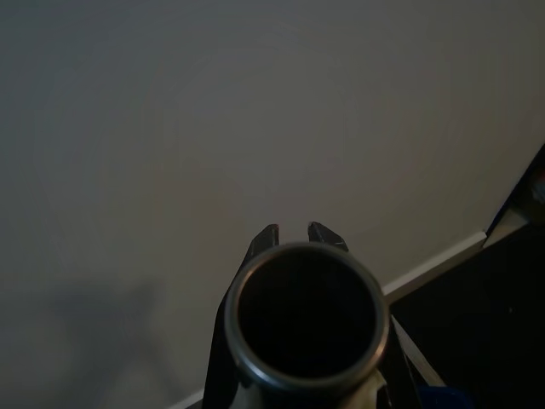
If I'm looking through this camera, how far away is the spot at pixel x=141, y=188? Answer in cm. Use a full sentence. The range from the camera to the spot at pixel x=141, y=188 is 28 centimetres.
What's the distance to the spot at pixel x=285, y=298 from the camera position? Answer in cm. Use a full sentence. In camera coordinates, the spot at pixel x=285, y=298 has a depth of 7 centimetres.
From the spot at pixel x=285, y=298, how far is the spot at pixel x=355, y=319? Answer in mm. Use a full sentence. The vector from the spot at pixel x=285, y=298 to the spot at pixel x=355, y=319 has a length of 15 millimetres.
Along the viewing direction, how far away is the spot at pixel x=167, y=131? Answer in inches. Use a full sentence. Measured from the camera, the spot at pixel x=167, y=131 is 10 inches away.
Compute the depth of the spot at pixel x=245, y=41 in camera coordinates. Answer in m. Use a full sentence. The depth of the spot at pixel x=245, y=41 is 0.24 metres.
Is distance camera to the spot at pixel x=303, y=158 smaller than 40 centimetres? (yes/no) yes
